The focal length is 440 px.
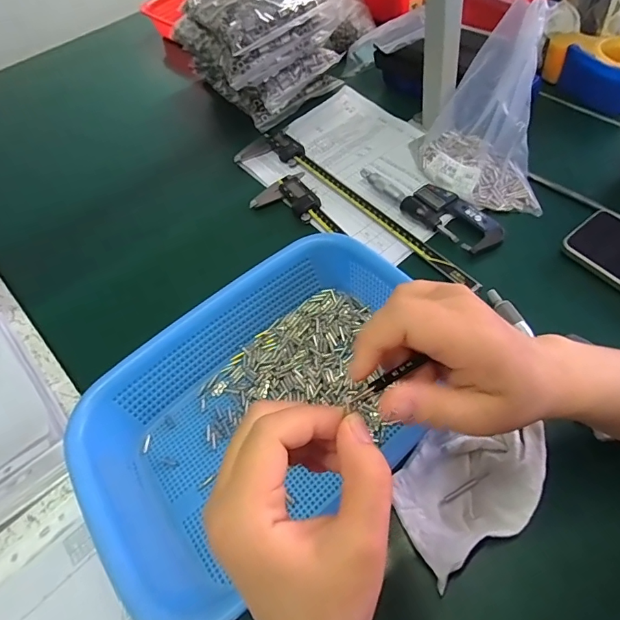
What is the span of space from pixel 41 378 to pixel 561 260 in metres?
0.55

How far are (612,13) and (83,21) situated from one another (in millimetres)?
2255

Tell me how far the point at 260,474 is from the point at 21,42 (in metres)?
2.41

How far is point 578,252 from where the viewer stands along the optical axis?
1.355 ft

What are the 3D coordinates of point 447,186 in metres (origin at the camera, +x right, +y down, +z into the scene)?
(0.166, -0.148, 0.500)

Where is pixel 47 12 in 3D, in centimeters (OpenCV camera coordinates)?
(-114.0, -131.3, 194.2)

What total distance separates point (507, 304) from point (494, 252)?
9.2 centimetres

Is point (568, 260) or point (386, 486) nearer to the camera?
point (386, 486)

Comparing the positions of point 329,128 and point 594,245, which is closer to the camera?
point 594,245

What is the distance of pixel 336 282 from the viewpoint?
1.478 ft

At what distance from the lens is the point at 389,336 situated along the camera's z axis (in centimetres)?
19.4

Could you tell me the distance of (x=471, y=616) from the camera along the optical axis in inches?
12.68

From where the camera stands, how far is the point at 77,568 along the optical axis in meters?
0.36

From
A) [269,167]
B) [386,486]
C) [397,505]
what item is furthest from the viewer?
[269,167]

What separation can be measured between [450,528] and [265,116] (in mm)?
558

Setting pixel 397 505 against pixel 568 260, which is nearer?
pixel 397 505

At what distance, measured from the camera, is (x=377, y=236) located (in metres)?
0.49

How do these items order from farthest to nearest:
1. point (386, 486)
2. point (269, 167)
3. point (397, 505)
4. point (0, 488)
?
point (269, 167) > point (0, 488) > point (397, 505) > point (386, 486)

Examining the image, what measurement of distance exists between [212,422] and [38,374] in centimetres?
19.8

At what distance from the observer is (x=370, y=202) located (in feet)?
1.68

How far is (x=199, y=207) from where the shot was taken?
1152mm

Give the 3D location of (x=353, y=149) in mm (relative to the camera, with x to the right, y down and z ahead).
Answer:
(61, -220, 577)

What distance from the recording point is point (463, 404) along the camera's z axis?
0.656 ft
